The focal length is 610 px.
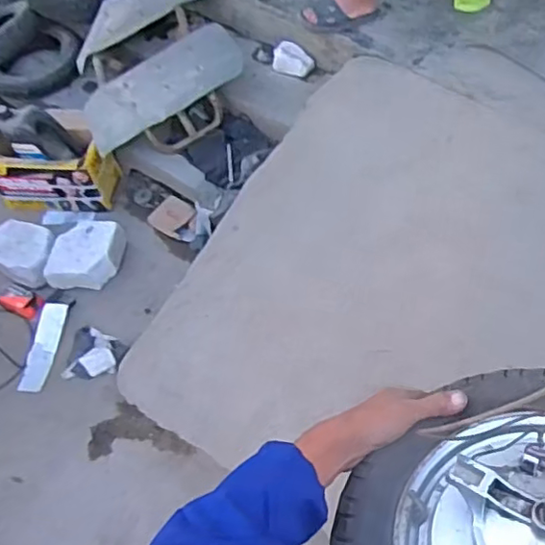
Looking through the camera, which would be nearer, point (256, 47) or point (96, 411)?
point (96, 411)

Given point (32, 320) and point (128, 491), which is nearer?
point (128, 491)

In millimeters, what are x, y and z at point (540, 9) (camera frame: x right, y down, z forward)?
(965, -922, 2287)

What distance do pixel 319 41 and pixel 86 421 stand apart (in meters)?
1.59

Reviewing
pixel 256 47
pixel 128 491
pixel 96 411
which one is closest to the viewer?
pixel 128 491

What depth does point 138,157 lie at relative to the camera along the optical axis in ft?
8.48

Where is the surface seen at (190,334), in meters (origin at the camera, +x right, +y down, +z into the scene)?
(-0.255, 0.206, 2.009)

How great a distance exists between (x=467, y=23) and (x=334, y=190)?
0.82 meters

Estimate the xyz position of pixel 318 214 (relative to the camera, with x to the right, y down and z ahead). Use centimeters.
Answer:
(15.1, -16.9, 198.6)

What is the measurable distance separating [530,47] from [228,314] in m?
1.34

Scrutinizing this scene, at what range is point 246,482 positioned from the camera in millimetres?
511

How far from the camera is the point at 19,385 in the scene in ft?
6.78

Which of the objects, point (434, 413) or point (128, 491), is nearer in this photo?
point (434, 413)

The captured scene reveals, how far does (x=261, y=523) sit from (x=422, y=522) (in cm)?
16.6

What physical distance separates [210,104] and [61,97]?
27.00 inches

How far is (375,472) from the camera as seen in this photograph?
579 millimetres

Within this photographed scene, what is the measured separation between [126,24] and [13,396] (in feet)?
4.76

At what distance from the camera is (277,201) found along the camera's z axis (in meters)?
2.06

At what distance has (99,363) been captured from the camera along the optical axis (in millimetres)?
2100

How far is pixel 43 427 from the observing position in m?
2.00

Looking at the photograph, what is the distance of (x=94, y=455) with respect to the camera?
1898mm

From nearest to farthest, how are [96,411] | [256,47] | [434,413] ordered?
[434,413] < [96,411] < [256,47]

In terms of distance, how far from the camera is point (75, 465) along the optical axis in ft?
6.24
